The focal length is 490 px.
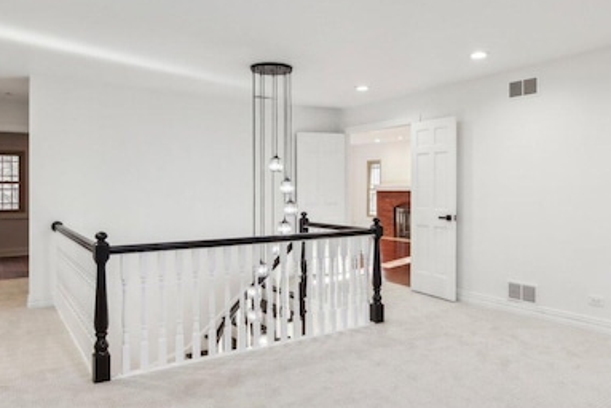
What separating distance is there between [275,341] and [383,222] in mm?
8029

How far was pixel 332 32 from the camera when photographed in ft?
12.2

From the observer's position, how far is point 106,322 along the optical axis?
125 inches

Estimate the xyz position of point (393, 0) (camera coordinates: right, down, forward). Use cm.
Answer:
(56, -130, 309)

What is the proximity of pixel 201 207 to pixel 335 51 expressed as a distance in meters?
2.95

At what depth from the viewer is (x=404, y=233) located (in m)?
11.6

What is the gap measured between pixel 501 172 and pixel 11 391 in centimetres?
446

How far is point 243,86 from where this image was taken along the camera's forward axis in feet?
18.9

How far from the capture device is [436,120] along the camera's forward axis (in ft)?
18.0

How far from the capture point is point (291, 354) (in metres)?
3.60

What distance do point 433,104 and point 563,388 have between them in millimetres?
3541

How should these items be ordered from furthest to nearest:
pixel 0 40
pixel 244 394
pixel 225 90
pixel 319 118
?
pixel 319 118 → pixel 225 90 → pixel 0 40 → pixel 244 394

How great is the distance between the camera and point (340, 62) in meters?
4.62

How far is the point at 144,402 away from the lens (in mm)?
2827

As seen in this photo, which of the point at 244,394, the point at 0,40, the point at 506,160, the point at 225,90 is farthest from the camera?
the point at 225,90

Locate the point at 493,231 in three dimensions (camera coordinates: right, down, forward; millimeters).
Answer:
(1949, 283, 5043)

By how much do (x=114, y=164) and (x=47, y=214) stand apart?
0.87 metres

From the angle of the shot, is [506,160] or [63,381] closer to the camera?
[63,381]

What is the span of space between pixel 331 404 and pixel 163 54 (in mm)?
3264

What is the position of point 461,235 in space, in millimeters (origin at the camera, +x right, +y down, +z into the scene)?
(1722, 336, 5374)

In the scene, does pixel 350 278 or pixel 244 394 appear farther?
pixel 350 278

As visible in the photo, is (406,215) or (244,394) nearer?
(244,394)

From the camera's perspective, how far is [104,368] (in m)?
3.11
